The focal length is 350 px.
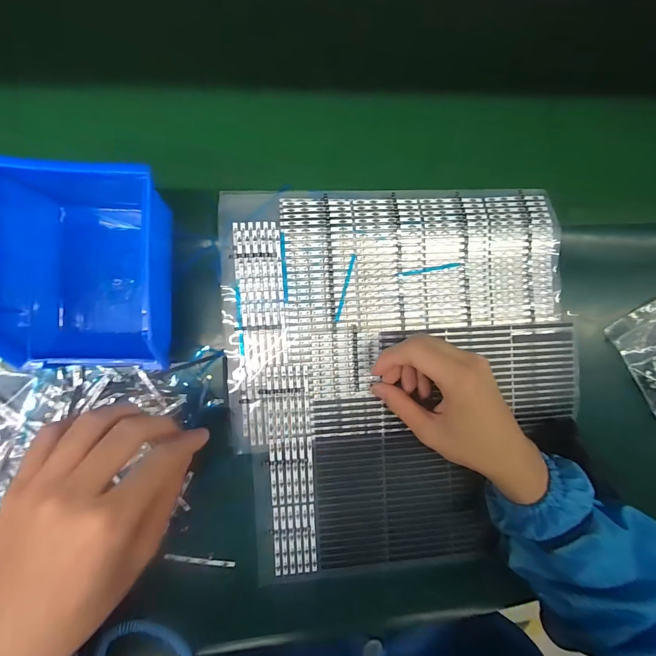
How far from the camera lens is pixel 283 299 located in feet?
1.02

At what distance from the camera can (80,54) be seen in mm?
413

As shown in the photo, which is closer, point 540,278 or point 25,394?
point 25,394

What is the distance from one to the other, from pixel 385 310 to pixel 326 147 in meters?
0.19

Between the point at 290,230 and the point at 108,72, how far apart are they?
35.3 centimetres

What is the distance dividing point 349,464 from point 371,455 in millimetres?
22

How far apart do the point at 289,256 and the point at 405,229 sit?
10.7 centimetres

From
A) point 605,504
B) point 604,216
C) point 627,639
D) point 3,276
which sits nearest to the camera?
point 3,276

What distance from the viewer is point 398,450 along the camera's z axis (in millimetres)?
325

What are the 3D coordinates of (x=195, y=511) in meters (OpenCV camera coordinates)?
(-0.117, 0.161, 0.311)

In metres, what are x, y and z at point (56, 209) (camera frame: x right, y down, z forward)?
(-0.216, -0.094, 0.281)

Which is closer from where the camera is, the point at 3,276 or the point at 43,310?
the point at 3,276

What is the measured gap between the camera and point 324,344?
31.2 centimetres

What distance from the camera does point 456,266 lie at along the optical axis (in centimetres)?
32.5

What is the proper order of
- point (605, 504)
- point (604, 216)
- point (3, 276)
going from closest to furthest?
point (3, 276) < point (605, 504) < point (604, 216)

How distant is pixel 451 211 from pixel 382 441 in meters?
0.22

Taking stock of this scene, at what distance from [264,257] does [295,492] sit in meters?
0.21

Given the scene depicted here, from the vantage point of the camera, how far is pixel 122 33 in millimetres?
418

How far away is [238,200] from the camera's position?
0.31 meters

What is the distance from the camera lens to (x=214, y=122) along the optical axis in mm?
328

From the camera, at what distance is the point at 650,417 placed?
0.35 m

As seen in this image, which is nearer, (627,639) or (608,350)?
(627,639)

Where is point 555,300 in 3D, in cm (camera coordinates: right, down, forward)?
(21.6, -2.6, 33.5)
